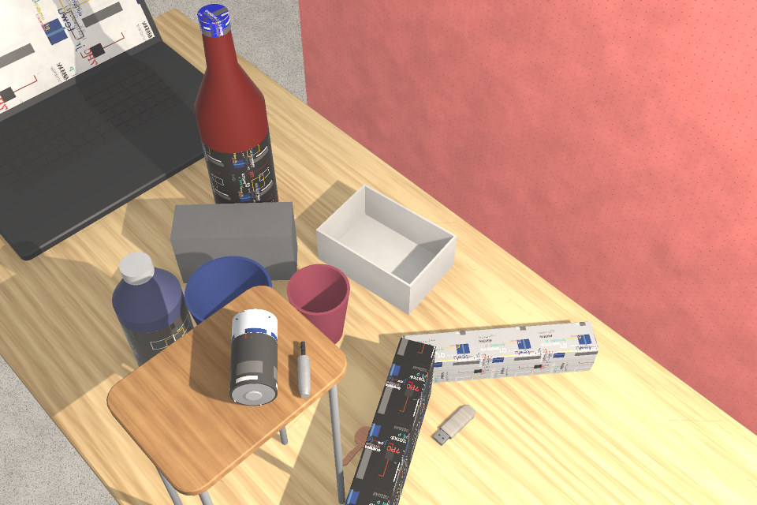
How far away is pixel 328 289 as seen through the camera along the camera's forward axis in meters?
0.906

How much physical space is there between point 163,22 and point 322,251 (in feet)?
1.780

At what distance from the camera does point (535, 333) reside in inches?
34.33

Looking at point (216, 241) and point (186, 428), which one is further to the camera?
point (216, 241)

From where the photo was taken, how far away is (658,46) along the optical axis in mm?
983

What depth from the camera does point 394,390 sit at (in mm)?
773

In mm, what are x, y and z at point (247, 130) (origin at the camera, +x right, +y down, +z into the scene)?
(-139, -129, 872)

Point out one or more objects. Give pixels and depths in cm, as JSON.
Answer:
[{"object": "bottle", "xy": [232, 119], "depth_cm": 85.7}, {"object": "bin", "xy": [387, 247], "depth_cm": 99.7}]

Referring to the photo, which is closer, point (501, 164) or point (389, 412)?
point (389, 412)

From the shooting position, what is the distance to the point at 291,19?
2534mm

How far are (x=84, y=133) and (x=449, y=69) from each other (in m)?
0.557

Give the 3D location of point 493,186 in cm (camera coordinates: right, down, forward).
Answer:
(19.3, -11.1, 138.6)

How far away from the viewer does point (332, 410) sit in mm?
651

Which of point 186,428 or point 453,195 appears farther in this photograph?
point 453,195

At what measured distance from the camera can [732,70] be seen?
0.929 m

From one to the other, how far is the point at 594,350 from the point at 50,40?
2.727 ft

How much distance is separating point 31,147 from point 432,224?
0.548m

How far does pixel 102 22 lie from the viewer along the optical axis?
1.173 m
